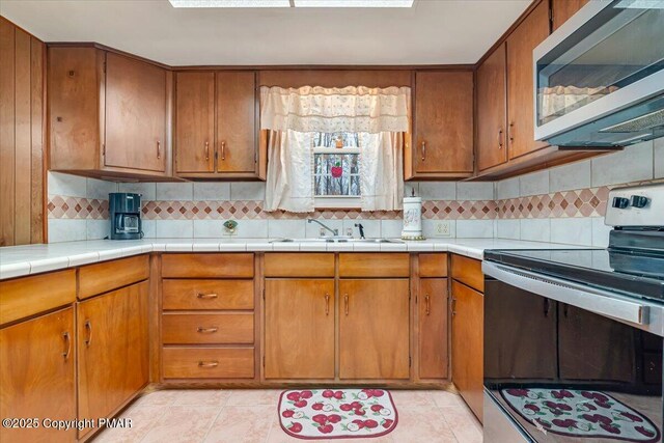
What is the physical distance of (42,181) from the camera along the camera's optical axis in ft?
7.12

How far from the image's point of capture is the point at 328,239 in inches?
106

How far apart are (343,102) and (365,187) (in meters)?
0.62

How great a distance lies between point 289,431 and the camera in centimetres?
179

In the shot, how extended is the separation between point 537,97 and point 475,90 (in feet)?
3.29

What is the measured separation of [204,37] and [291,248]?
129 centimetres

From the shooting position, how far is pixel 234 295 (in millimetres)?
2201

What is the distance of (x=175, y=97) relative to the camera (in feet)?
8.21

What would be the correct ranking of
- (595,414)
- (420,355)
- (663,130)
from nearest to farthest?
(595,414)
(663,130)
(420,355)

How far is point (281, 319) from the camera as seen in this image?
2.19m

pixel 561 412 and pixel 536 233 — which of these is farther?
pixel 536 233

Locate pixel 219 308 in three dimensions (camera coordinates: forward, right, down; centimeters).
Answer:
(220, -66, 51)

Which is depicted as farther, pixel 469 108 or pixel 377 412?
pixel 469 108

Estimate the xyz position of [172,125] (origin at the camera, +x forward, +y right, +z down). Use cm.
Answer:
(250, -107, -65)

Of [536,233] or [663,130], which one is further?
[536,233]

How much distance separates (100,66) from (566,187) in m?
2.74

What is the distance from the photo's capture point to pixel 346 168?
2.85 metres

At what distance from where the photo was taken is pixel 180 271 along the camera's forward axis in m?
2.20

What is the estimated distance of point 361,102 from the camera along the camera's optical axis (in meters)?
2.53

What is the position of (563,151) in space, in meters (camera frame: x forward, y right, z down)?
(1.69, 1.05, -0.31)

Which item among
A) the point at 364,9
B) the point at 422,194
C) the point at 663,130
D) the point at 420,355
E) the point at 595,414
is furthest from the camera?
the point at 422,194

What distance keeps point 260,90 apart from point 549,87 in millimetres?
1706

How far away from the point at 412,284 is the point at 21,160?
7.49 feet
